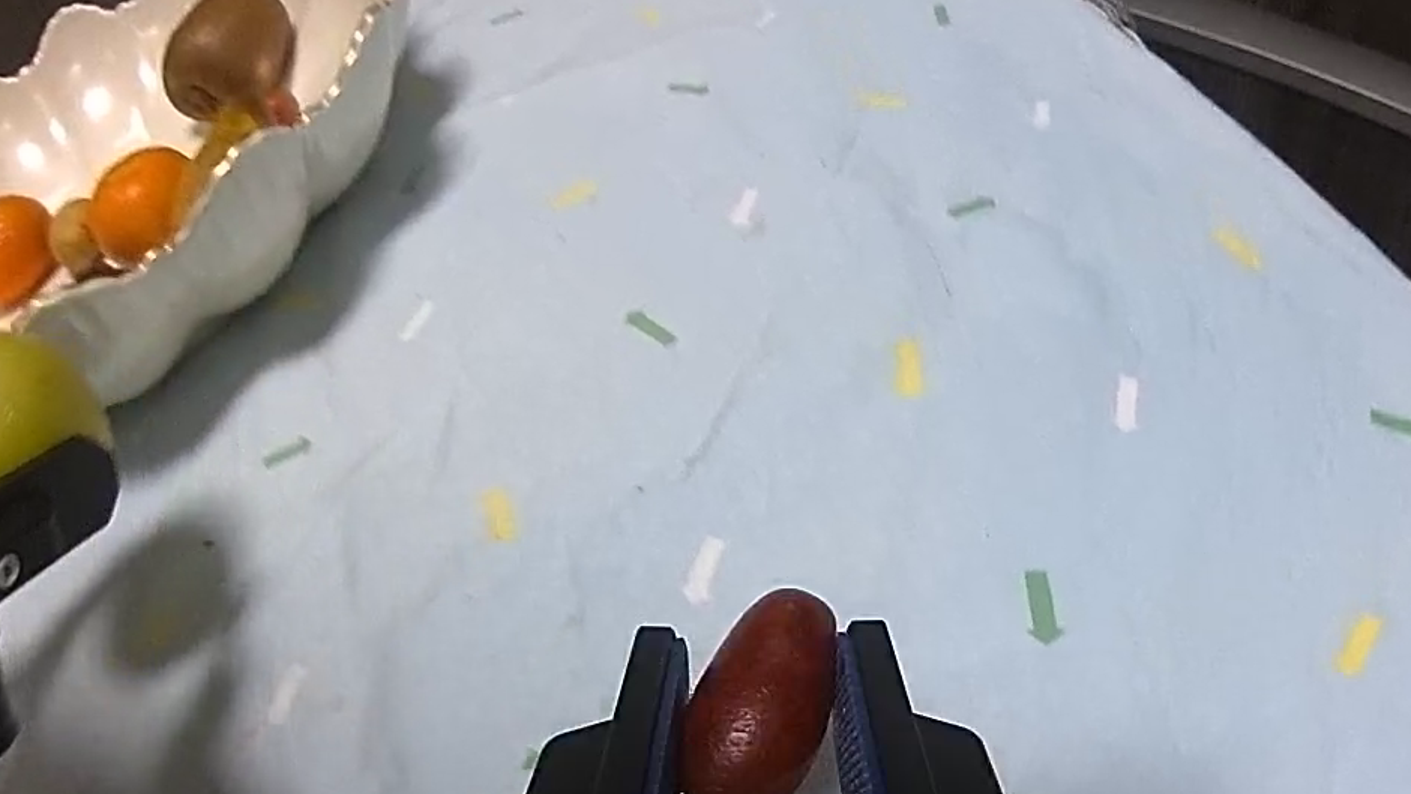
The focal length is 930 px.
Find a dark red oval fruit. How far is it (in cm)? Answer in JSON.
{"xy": [755, 721], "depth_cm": 10.5}
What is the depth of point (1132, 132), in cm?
24.6
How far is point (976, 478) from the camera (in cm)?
18.5
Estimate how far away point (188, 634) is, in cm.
18.9
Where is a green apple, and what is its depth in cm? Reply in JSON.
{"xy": [5, 395], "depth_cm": 12.9}
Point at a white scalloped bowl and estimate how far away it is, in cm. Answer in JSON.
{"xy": [38, 131], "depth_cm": 32.2}
